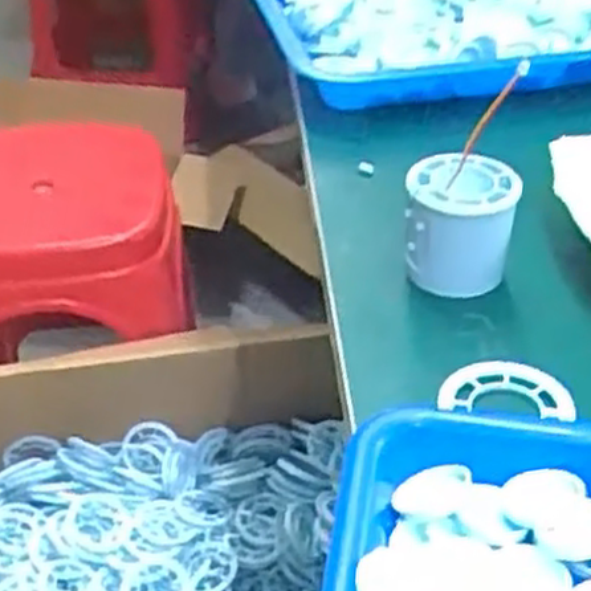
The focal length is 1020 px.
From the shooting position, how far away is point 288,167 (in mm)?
1890

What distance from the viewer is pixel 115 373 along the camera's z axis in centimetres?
98.5

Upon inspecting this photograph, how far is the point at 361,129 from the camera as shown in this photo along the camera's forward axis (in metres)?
0.700

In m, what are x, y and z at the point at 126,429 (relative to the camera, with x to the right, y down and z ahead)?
(-0.165, 0.132, 0.995)

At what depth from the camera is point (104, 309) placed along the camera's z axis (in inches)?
43.27

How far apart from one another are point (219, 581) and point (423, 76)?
0.506m

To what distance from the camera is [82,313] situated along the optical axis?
1.091 metres

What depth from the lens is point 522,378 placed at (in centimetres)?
45.2

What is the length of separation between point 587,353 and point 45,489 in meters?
0.629

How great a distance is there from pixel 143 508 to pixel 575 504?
0.645 metres

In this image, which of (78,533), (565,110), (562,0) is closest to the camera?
(565,110)

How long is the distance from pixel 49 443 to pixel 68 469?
0.035 metres

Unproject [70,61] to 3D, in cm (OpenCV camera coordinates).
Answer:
(-54.1, -56.2, 252.3)

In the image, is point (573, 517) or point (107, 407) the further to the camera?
point (107, 407)

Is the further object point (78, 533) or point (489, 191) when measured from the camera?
point (78, 533)

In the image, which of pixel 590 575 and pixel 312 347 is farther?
pixel 312 347

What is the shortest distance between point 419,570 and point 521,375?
0.432ft

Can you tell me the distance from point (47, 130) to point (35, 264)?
21.4 cm

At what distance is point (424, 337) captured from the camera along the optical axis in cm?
56.0

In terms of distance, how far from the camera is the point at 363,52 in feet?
2.352

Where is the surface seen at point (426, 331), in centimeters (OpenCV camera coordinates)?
(7.1, 2.0, 55.3)

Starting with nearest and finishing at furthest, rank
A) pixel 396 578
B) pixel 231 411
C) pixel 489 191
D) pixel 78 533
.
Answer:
pixel 396 578
pixel 489 191
pixel 78 533
pixel 231 411

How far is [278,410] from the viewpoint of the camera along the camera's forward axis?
1.016m
